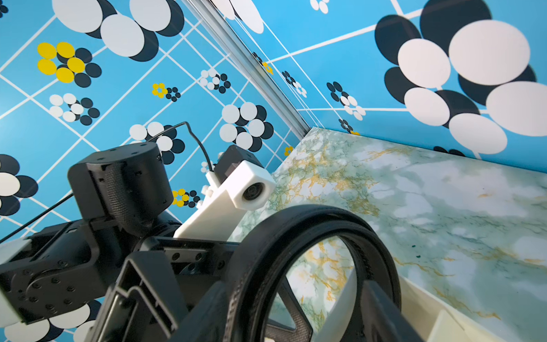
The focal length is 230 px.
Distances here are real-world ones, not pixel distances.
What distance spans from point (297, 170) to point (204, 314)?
45.8cm

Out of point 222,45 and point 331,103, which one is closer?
point 331,103

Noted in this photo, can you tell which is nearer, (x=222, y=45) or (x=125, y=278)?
(x=125, y=278)

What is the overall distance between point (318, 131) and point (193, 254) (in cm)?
45.1

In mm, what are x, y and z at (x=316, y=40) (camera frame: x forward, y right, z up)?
(342, 67, 185)

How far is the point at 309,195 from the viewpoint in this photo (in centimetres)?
43.6

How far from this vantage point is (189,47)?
55.3 cm

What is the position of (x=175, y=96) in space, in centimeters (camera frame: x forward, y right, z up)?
(56.8, -23.5, 16.9)

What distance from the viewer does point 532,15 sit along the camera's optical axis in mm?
141

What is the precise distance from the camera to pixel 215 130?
0.618 m

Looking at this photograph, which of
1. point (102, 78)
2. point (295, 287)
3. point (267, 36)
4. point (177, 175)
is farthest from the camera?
point (177, 175)

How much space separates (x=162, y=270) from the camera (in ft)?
0.492

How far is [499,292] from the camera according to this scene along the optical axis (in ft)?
0.582

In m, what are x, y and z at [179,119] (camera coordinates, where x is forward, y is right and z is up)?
(0.583, -0.230, 0.119)

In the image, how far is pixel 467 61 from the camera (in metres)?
0.195

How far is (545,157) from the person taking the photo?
0.651ft

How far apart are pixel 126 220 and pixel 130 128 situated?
0.418 metres

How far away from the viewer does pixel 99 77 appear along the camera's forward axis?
0.513 meters

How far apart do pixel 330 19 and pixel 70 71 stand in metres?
0.533

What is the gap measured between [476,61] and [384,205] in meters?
0.177

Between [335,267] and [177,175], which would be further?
[177,175]

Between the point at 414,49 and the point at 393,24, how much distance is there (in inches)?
1.24

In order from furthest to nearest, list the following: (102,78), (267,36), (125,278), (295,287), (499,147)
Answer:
(102,78) > (267,36) > (295,287) > (499,147) > (125,278)
